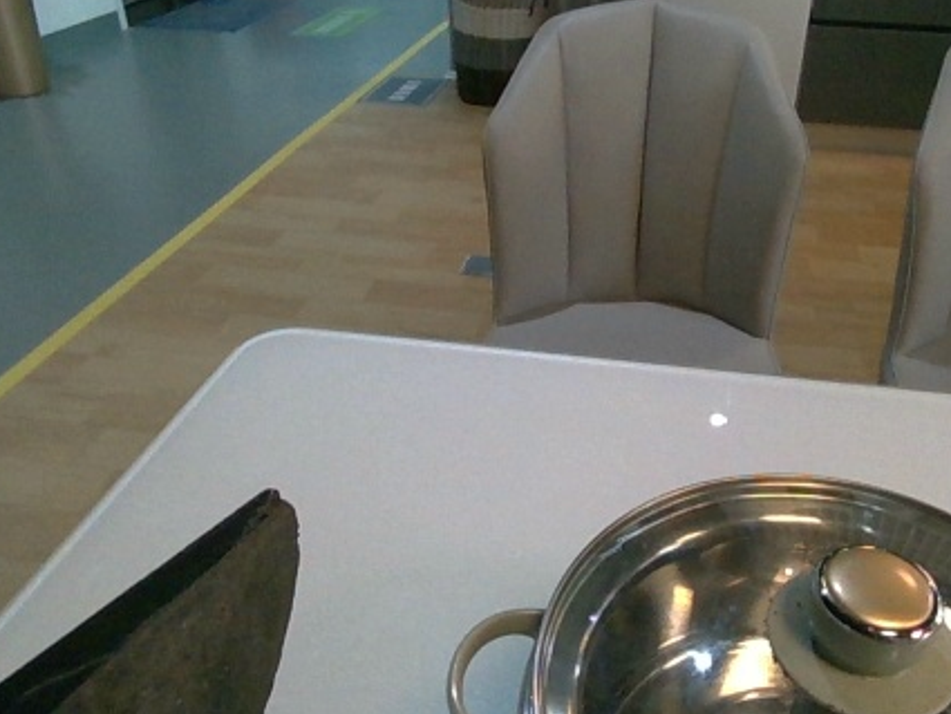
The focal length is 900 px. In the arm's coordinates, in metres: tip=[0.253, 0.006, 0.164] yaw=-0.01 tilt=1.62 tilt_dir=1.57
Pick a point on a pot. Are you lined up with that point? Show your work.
Pot: at (627, 699)
Spot straight below the gripper: below the picture
Gap right in the picture ≈ 0.022 m
Gap up in the picture ≈ 0.207 m
Picture right, in the arm's axes = (cos(yaw), sin(yaw)) = (cos(-0.01), sin(-0.01)) = (1.000, -0.010)
Picture up, in the arm's axes = (-sin(yaw), cos(yaw)) = (0.010, 1.000)
Move = gap right · picture right + gap up · picture up = 0.022 · (1.000, -0.010) + 0.207 · (0.010, 1.000) = (0.024, 0.207) m
Target = tip + move = (0.253, 0.006) + (0.024, 0.207) = (0.277, 0.213) m
Length of the move = √(0.024² + 0.207²) = 0.208 m
Lined up (within 0.02 m)? 0.208 ≥ 0.02, so no
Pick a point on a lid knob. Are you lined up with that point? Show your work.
Lid knob: at (876, 605)
Spot straight below the gripper: below the picture
Gap right in the picture ≈ 0.101 m
Gap up in the picture ≈ 0.157 m
Picture right, in the arm's axes = (cos(yaw), sin(yaw)) = (cos(-0.01), sin(-0.01)) = (1.000, -0.010)
Picture up, in the arm's axes = (-sin(yaw), cos(yaw)) = (0.010, 1.000)
Move = gap right · picture right + gap up · picture up = 0.101 · (1.000, -0.010) + 0.157 · (0.010, 1.000) = (0.103, 0.156) m
Target = tip + move = (0.253, 0.006) + (0.103, 0.156) = (0.356, 0.162) m
Length of the move = √(0.103² + 0.156²) = 0.187 m
Lined up (within 0.02 m)? 0.187 ≥ 0.02, so no
